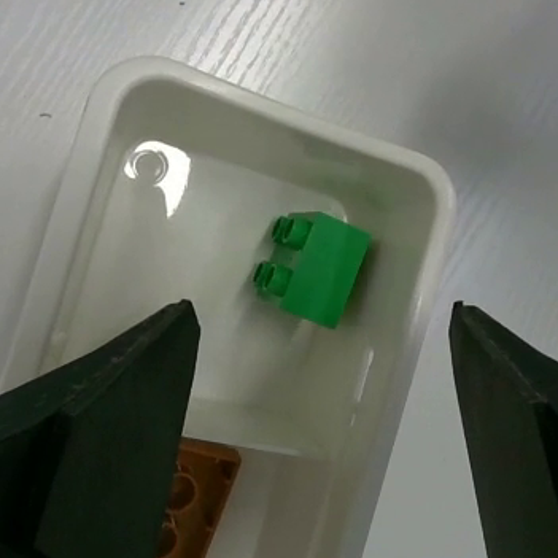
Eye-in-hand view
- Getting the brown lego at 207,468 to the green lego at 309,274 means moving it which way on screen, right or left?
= right
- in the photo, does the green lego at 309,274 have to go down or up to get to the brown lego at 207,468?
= down
